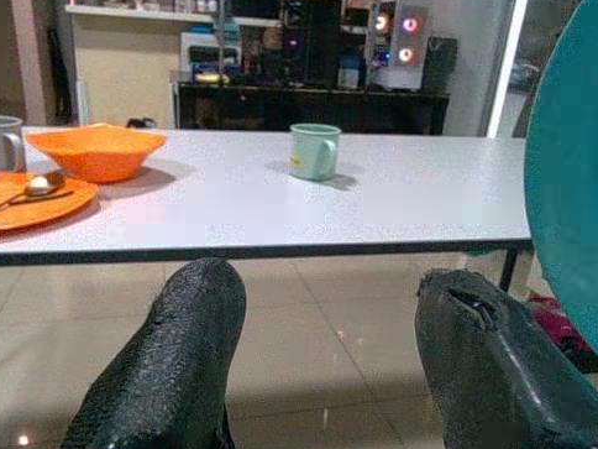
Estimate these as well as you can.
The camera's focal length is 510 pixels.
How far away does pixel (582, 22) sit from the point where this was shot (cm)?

17 centimetres

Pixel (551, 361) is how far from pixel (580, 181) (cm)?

14 centimetres

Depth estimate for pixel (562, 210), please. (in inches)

7 inches

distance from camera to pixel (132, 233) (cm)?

54 centimetres

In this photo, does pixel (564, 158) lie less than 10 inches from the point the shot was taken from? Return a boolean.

true

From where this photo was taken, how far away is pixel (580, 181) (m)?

0.18 metres

